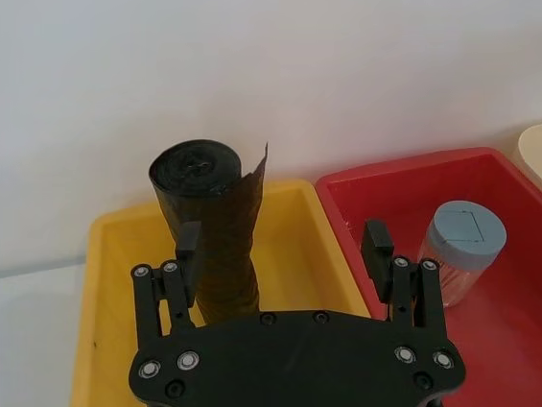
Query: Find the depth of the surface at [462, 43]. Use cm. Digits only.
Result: 32.9
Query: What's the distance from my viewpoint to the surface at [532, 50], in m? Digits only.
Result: 0.354
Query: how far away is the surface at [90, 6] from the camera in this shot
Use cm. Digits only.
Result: 24.3
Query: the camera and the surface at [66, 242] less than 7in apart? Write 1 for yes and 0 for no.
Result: 0
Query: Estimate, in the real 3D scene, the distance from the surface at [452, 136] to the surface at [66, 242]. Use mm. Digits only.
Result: 423
